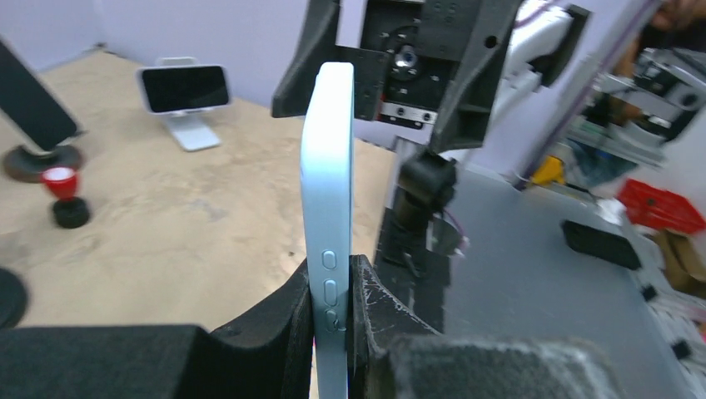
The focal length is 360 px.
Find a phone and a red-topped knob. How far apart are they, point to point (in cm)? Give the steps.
Phone: pixel (180, 87), depth: about 60.0 cm
Red-topped knob: pixel (60, 178), depth: about 41.3 cm
Gap in the image plane: about 17.3 cm
Depth gap = 60.0 - 41.3 = 18.7 cm
Distance = sqrt(gap in the image plane^2 + depth gap^2) = sqrt(17.3^2 + 18.7^2) = 25.5 cm
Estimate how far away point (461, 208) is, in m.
0.71
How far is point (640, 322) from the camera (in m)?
0.60
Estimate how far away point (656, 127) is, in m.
1.17
